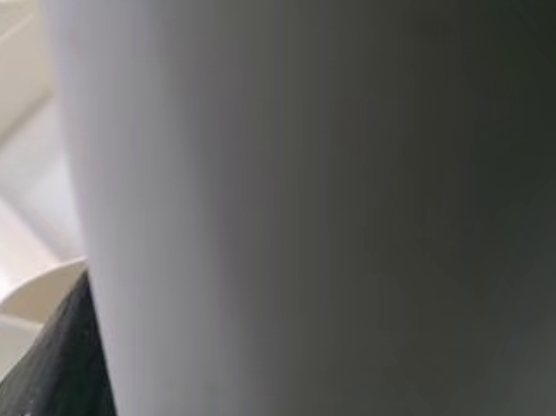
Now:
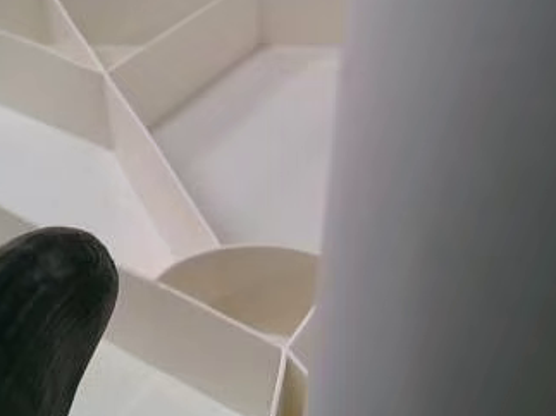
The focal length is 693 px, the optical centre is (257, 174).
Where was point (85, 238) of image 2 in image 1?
on the gripper
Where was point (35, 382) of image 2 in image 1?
on the gripper
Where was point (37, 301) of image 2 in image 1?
on the gripper
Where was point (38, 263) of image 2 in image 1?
on the gripper
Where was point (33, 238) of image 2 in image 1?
on the gripper
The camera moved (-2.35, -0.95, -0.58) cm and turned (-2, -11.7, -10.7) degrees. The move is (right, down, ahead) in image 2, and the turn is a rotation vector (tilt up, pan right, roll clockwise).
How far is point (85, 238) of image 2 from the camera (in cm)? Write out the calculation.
Same point in image 1: it moves with the camera, so can't triangulate
Depth by eye ≈ 9.3 cm
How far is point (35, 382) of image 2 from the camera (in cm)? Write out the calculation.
Same point in image 1: it moves with the camera, so can't triangulate
Depth by eye ≈ 7.0 cm
